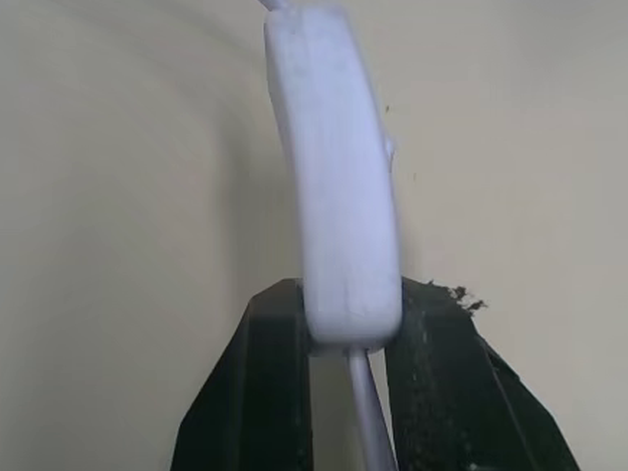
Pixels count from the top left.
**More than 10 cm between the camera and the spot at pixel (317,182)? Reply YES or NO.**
NO

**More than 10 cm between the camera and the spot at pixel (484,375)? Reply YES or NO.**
NO

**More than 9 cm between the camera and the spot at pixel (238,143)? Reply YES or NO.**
YES

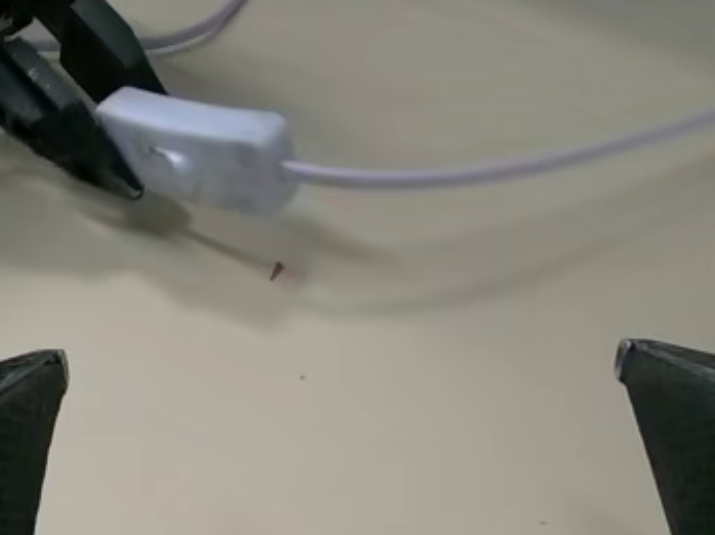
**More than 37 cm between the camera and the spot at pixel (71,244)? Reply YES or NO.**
NO

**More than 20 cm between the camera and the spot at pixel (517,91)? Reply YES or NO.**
YES

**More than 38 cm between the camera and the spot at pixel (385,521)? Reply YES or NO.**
NO

